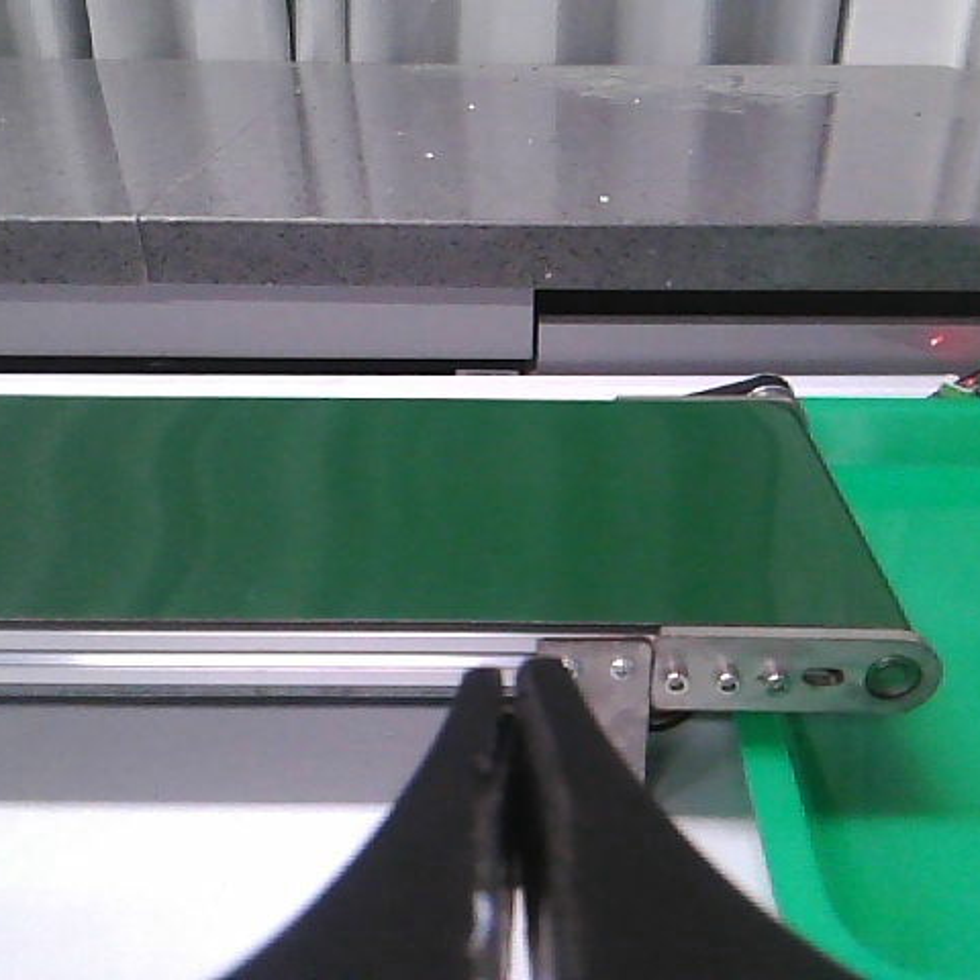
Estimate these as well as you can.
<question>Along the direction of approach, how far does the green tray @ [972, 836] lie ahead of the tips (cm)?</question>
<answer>14.6</answer>
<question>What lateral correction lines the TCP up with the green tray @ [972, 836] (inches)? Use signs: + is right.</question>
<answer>5.4</answer>
